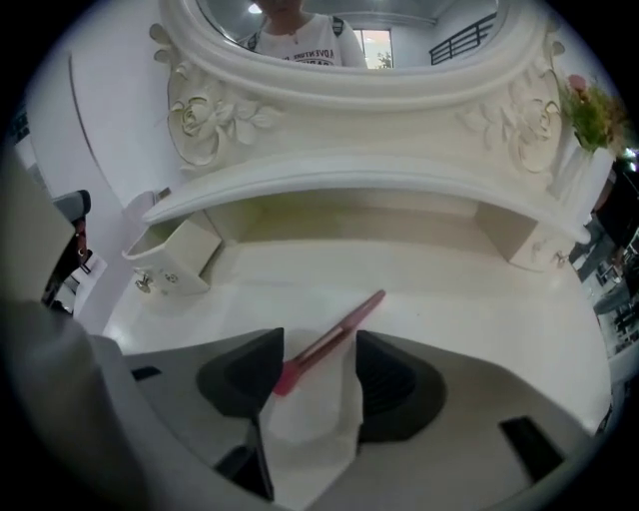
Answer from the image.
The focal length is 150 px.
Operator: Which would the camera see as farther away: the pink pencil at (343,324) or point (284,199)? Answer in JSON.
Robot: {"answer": "point (284,199)"}
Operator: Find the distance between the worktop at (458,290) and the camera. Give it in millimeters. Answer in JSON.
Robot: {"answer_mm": 118}
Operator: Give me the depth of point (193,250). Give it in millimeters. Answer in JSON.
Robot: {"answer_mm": 145}
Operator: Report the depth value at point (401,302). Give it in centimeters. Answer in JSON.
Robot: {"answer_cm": 12.2}
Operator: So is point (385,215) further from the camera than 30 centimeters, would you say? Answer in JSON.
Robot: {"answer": false}
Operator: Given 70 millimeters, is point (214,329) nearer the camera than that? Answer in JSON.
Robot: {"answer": false}
